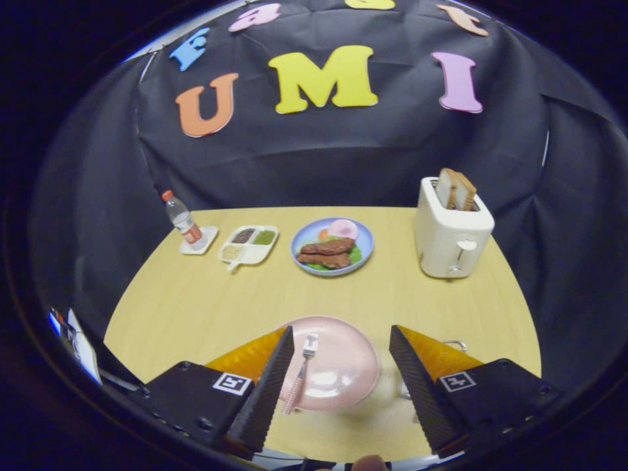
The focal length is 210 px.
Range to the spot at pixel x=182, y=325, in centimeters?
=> 37.5 cm from the camera.
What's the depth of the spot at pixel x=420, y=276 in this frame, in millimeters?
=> Close to 412 mm.
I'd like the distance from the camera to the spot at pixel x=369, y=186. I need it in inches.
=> Approximately 28.4 in.
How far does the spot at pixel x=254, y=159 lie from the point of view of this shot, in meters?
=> Estimated at 0.728 m.
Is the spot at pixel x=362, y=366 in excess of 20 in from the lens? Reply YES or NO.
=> NO.
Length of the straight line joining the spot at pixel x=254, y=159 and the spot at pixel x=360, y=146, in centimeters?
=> Approximately 39.0 cm.
